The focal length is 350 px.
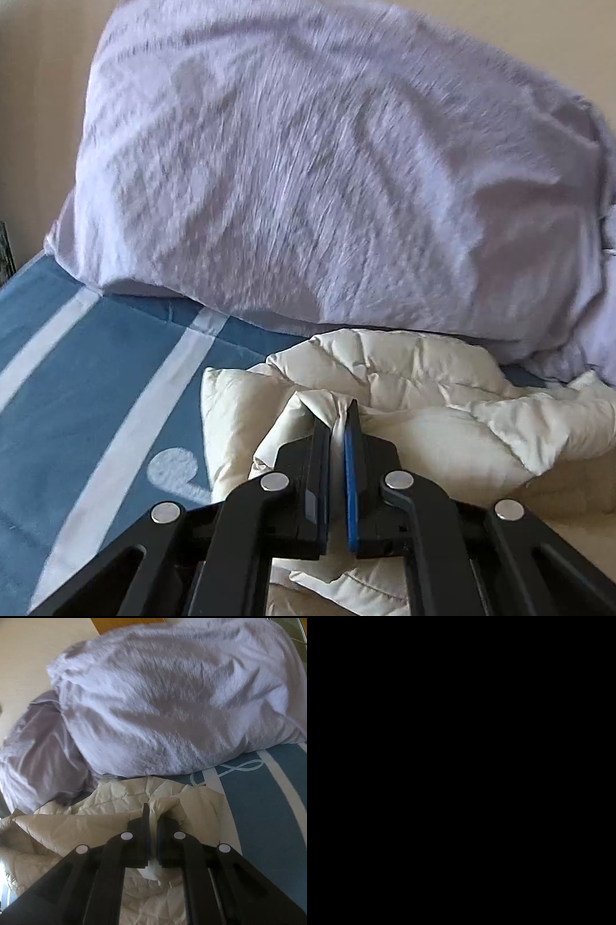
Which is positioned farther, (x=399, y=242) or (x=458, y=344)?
(x=458, y=344)

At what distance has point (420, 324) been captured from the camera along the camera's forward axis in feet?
0.964

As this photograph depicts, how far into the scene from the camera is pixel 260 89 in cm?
24.0

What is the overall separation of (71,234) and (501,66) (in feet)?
1.490

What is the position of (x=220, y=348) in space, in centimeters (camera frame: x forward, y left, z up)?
(29.6, 7.6, -3.4)

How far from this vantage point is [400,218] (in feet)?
0.846

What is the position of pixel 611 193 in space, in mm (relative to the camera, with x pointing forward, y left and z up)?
(284, -352, 143)

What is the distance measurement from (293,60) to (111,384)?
0.964 ft

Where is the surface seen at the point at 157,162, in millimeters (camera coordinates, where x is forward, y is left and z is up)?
(257, 126, 121)

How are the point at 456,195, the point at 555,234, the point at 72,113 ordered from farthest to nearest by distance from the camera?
the point at 72,113 → the point at 555,234 → the point at 456,195

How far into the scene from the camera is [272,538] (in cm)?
6.3

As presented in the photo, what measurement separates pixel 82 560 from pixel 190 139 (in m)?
0.308

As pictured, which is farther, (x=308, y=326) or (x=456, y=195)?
(x=308, y=326)

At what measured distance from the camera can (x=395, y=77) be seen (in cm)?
23.4

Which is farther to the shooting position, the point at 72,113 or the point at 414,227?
the point at 72,113

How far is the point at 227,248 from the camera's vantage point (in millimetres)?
272

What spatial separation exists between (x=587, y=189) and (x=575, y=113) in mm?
90

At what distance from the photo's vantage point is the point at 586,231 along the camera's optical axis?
0.955 feet

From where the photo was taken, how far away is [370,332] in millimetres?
287

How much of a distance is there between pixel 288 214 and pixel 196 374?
14.4 cm

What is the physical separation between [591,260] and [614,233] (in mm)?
60

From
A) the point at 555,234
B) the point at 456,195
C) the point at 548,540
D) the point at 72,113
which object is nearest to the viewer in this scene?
the point at 548,540

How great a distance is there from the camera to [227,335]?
310 millimetres
